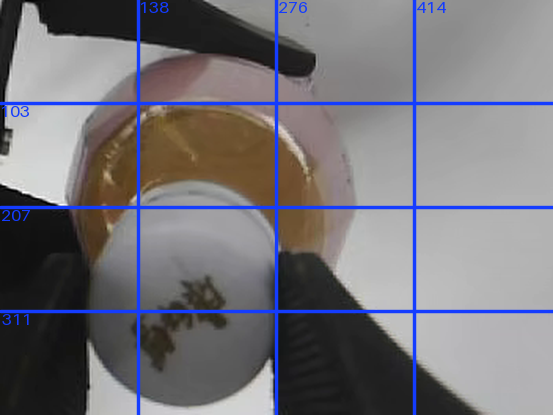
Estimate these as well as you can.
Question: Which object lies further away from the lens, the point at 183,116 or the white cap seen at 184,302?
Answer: the point at 183,116

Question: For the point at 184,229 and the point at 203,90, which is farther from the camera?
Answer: the point at 203,90

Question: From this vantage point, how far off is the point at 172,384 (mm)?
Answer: 122 mm

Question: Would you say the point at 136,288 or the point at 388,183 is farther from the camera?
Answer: the point at 388,183

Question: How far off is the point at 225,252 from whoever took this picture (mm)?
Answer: 119 mm

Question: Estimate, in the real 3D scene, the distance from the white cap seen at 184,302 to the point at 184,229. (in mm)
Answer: 11 mm

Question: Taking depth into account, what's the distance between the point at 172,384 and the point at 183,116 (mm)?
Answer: 64 mm

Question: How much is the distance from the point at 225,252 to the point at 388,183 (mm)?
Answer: 207 mm

